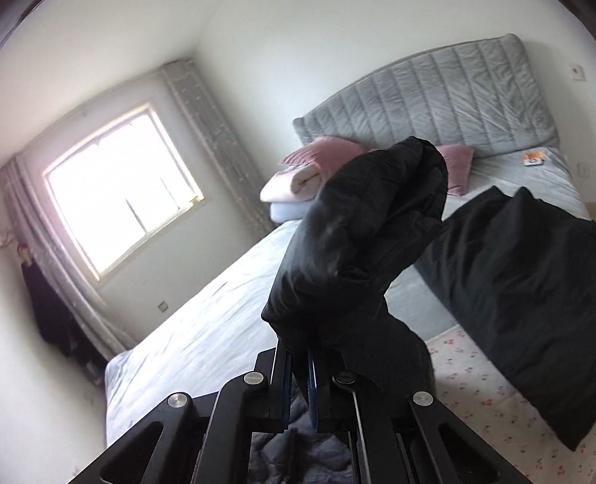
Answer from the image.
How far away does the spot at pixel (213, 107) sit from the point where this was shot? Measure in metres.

2.556 metres.

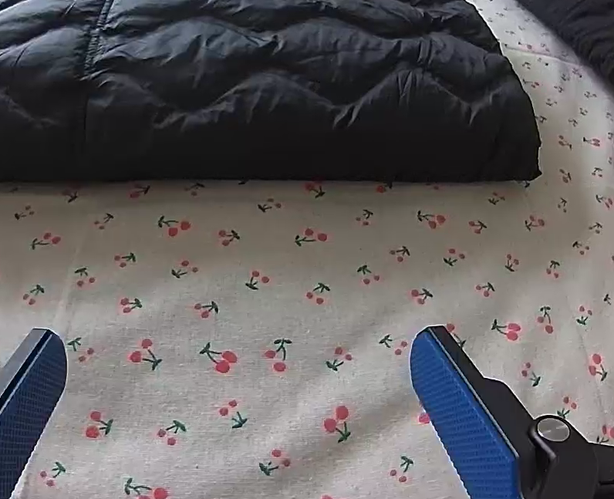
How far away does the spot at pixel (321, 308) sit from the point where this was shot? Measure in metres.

0.277 metres.

